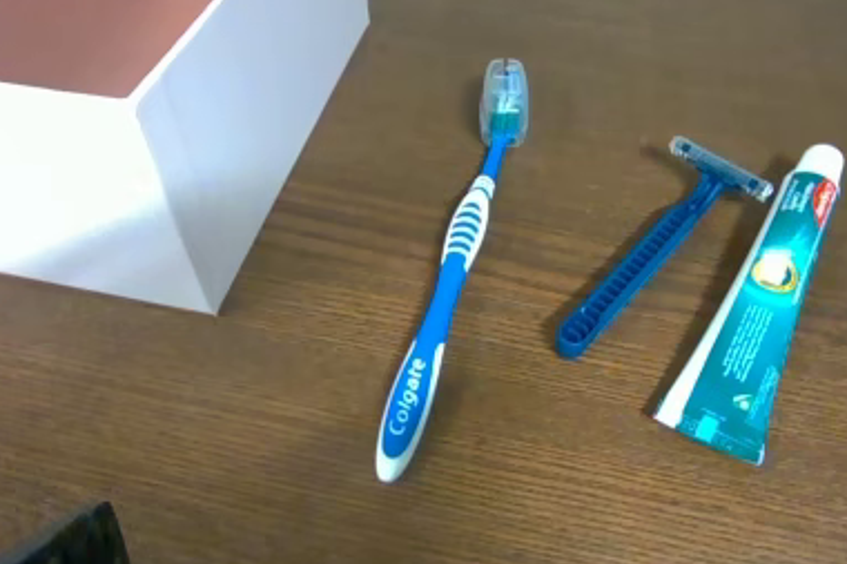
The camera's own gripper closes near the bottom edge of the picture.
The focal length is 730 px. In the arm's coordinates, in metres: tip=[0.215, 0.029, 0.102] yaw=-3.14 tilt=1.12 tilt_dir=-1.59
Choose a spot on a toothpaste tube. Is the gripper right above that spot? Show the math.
Toothpaste tube: at (718, 400)
Where the gripper would land: below the picture
Gap right in the picture ≈ 0.083 m
Gap up in the picture ≈ 0.084 m
Picture right, in the arm's axes = (cos(yaw), sin(yaw)) = (cos(-3.14), sin(-3.14)) = (-1.000, -0.002)
Picture up, in the arm's axes = (-sin(yaw), cos(yaw)) = (0.002, -1.000)
Move = gap right * picture right + gap up * picture up = 0.083 * (-1.000, -0.002) + 0.084 * (0.002, -1.000) = (-0.083, -0.084) m
New position = tip + move = (0.215, 0.029) + (-0.083, -0.084) = (0.132, -0.055) m
Distance to move = sqrt((-0.083)^2 + (-0.084)^2) = 0.118 m
Lined up (within 0.02 m)? 0.118 >= 0.02, so no
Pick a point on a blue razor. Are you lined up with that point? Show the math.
Blue razor: at (725, 177)
Where the gripper would land: below the picture
Gap right in the picture ≈ 0.104 m
Gap up in the picture ≈ 0.183 m
Picture right, in the arm's axes = (cos(yaw), sin(yaw)) = (cos(-3.14), sin(-3.14)) = (-1.000, -0.002)
Picture up, in the arm's axes = (-sin(yaw), cos(yaw)) = (0.002, -1.000)
Move = gap right * picture right + gap up * picture up = 0.104 * (-1.000, -0.002) + 0.183 * (0.002, -1.000) = (-0.104, -0.183) m
New position = tip + move = (0.215, 0.029) + (-0.104, -0.183) = (0.111, -0.154) m
Distance to move = sqrt((-0.104)^2 + (-0.183)^2) = 0.210 m
Lined up (within 0.02 m)? 0.210 >= 0.02, so no
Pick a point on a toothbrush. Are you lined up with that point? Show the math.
Toothbrush: at (507, 83)
Where the gripper would land: below the picture
Gap right in the picture ≈ 0.016 m
Gap up in the picture ≈ 0.226 m
Picture right, in the arm's axes = (cos(yaw), sin(yaw)) = (cos(-3.14), sin(-3.14)) = (-1.000, -0.002)
Picture up, in the arm's axes = (-sin(yaw), cos(yaw)) = (0.002, -1.000)
Move = gap right * picture right + gap up * picture up = 0.016 * (-1.000, -0.002) + 0.226 * (0.002, -1.000) = (-0.016, -0.226) m
New position = tip + move = (0.215, 0.029) + (-0.016, -0.226) = (0.199, -0.197) m
Distance to move = sqrt((-0.016)^2 + (-0.226)^2) = 0.227 m
Lined up (within 0.02 m)? 0.227 >= 0.02, so no
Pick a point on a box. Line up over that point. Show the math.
Box: at (61, 45)
Where the gripper would land: below the picture
Gap right in the picture ≈ -0.198 m
Gap up in the picture ≈ 0.273 m
Picture right, in the arm's axes = (cos(yaw), sin(yaw)) = (cos(-3.14), sin(-3.14)) = (-1.000, -0.002)
Picture up, in the arm's axes = (-sin(yaw), cos(yaw)) = (0.002, -1.000)
Move = gap right * picture right + gap up * picture up = -0.198 * (-1.000, -0.002) + 0.273 * (0.002, -1.000) = (0.199, -0.273) m
New position = tip + move = (0.215, 0.029) + (0.199, -0.273) = (0.414, -0.244) m
Distance to move = sqrt(0.199^2 + (-0.273)^2) = 0.338 m
Lined up before moving (within 0.02 m)? 0.338 >= 0.02, so no
